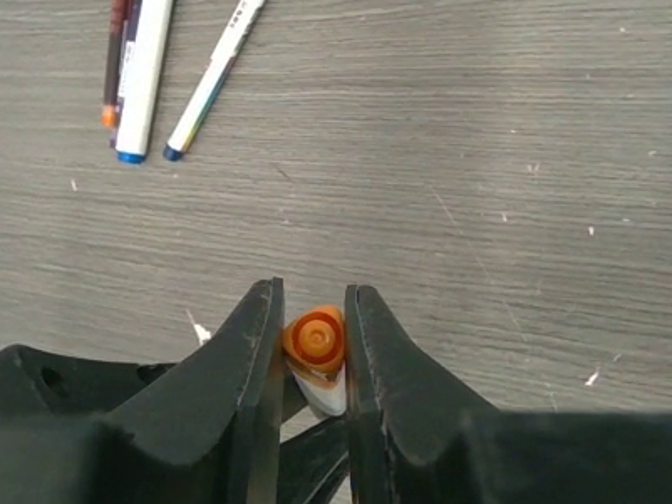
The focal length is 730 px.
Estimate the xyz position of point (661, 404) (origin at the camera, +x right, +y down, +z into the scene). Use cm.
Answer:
(12.2, 5.7, 27.5)

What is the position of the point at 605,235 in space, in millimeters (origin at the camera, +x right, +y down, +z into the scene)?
(104, -7, 281)

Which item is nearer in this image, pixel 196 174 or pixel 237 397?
pixel 237 397

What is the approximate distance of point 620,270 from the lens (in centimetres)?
27.9

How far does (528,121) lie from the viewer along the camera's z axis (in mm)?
293

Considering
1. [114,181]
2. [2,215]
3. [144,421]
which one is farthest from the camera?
[2,215]

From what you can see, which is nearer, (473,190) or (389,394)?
(389,394)

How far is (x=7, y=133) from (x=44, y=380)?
34.1 cm

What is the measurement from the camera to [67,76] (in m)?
0.41

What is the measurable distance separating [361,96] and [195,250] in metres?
0.12

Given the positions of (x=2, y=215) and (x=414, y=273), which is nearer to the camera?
(x=414, y=273)

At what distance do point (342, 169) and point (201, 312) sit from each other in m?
0.11

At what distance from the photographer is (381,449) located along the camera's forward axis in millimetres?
72

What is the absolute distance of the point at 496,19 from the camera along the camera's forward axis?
11.69 inches

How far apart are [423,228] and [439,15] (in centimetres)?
9.2

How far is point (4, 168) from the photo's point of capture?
44.1 centimetres

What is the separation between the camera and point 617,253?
27.9cm

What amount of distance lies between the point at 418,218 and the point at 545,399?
9.1 centimetres

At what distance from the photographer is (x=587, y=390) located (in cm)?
28.6

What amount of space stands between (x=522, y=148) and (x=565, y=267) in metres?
0.05

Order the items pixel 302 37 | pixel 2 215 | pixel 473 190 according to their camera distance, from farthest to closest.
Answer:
pixel 2 215 > pixel 302 37 > pixel 473 190

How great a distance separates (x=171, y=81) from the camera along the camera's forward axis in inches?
14.87

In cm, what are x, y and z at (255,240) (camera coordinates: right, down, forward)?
(-3.9, -0.6, 35.6)
